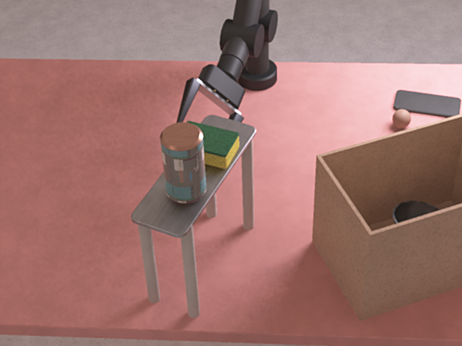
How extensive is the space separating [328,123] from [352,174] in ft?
1.17

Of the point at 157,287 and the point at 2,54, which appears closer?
the point at 157,287

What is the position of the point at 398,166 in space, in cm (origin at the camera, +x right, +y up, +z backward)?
(30.3, 1.1, -162.1)

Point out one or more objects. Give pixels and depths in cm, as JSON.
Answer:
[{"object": "ball", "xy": [401, 118], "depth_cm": 188.2}]

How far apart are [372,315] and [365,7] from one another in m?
2.28

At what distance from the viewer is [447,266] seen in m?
1.53

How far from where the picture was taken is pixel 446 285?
157.2cm

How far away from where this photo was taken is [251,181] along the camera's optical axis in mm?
1622

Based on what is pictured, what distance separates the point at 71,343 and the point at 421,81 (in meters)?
1.19

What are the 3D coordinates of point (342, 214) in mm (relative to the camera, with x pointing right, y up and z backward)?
(185, -69, -1487)

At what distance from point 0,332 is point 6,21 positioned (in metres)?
2.28

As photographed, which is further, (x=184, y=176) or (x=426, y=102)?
(x=426, y=102)

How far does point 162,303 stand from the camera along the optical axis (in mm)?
1585

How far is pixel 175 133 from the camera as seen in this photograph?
1.38 meters

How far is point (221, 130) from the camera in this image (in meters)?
1.52

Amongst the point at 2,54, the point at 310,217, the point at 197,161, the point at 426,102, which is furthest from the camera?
the point at 2,54

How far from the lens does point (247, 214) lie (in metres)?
1.68

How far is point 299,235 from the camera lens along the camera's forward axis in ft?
5.56
